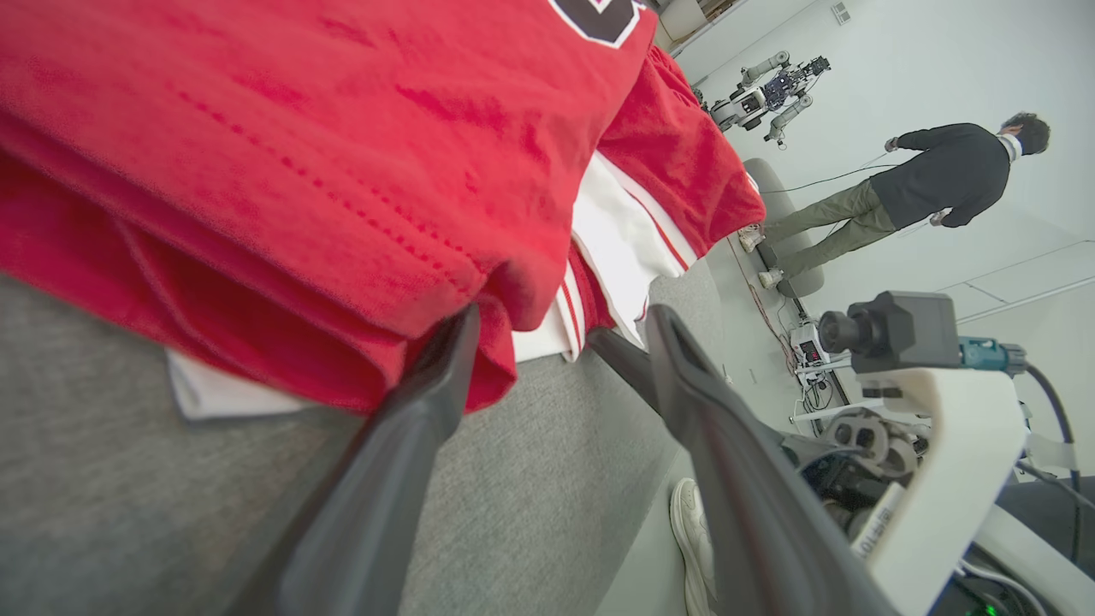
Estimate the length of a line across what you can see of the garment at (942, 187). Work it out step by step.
Physical span ≈ 48.5 cm
Endpoints: (933, 128), (949, 226)
Span in the image = √((949 - 933)² + (226 - 128)²) = 99 px
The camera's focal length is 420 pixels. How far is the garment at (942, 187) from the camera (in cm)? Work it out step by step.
Depth = focal length × physical span / span in the image = 420 × 48.5 / 99 = 205.8 cm
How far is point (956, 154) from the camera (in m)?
1.900
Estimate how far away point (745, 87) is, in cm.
251.7
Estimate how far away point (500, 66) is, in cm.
10.9
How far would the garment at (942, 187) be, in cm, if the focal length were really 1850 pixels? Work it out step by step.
Depth = focal length × physical span / span in the image = 1850 × 48.5 / 99 = 906.3 cm
